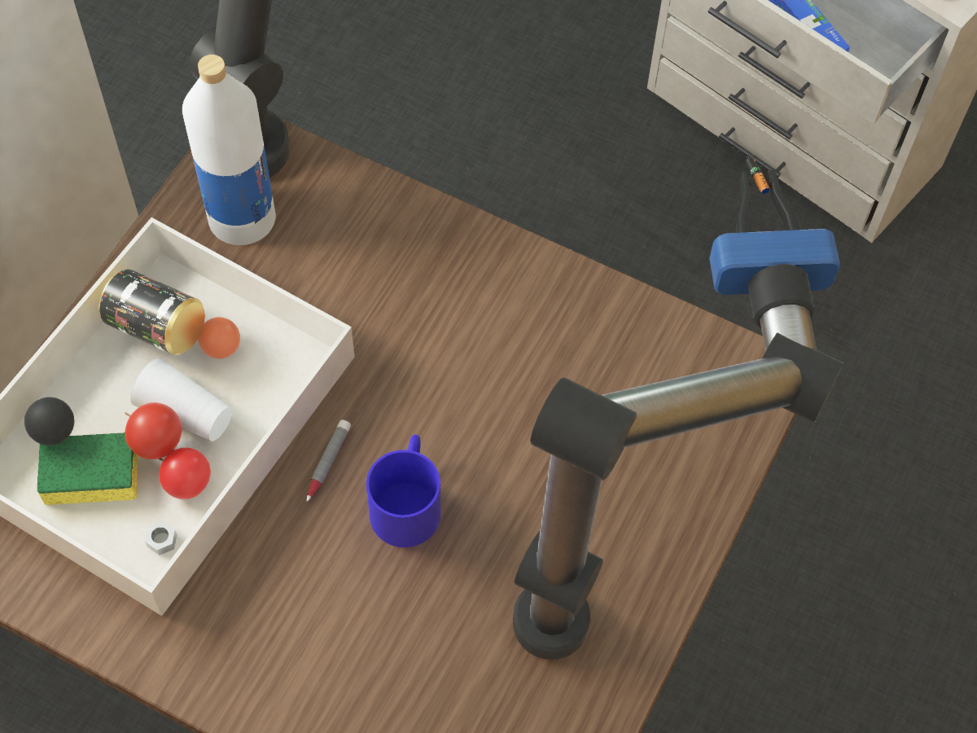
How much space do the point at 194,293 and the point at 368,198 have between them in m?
0.264

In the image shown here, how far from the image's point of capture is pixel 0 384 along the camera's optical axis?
252.9cm

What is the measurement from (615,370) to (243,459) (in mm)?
472

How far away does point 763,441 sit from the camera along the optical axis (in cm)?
199.0

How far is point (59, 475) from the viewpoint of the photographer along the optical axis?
1.903 metres

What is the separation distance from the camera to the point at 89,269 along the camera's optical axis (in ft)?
8.645

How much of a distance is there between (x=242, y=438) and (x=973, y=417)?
1.594 metres

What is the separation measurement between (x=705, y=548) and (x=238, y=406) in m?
0.591

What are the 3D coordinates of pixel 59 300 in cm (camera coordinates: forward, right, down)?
(258.5, -68.2, -10.5)

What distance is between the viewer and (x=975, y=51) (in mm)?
2852

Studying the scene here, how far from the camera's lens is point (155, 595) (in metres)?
1.817

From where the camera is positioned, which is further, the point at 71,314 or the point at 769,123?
the point at 769,123

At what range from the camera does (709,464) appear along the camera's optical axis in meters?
1.974

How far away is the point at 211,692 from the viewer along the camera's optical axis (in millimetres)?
1827

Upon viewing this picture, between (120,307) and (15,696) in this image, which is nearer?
(120,307)

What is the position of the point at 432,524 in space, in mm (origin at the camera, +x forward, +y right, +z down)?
(1895, -65, 183)

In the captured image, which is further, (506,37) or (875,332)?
(506,37)
